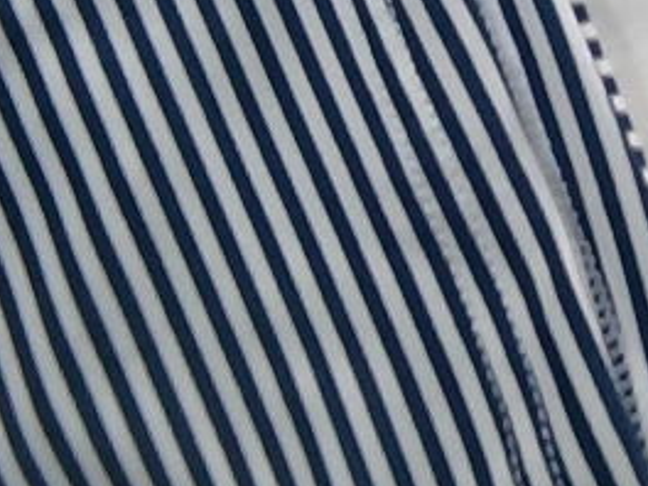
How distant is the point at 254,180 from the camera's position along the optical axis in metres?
0.196

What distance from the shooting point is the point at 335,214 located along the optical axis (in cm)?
19.4

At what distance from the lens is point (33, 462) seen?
0.194m

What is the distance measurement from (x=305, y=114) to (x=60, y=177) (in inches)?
1.68

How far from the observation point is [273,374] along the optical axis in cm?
19.2

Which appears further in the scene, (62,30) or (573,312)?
(62,30)

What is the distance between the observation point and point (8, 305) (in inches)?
7.82

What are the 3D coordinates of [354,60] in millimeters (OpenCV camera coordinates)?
(5, -31, 197)

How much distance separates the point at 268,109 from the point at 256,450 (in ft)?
0.190

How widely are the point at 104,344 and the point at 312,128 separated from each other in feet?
0.165

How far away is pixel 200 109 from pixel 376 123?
0.030 m

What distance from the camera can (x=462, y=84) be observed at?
0.623ft

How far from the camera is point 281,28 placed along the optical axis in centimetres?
20.0

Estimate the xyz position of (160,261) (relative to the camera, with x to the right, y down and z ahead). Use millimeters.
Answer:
(-27, 3, 196)

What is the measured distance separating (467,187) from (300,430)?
0.161 ft

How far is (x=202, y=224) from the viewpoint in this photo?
0.643 ft

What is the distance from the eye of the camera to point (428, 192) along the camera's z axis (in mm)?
191

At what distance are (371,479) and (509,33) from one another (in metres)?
0.078

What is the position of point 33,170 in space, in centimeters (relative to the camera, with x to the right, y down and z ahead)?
(-4.9, -1.2, 20.0)
